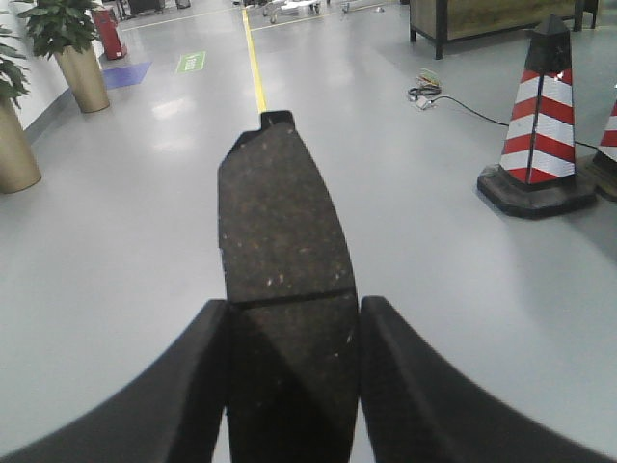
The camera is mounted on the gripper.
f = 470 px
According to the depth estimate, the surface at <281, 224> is 0.12 m from the camera.
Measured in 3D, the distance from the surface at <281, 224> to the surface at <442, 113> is 2.76 m.
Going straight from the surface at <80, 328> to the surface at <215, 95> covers 2.42 m.
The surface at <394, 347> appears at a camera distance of 0.10 m.
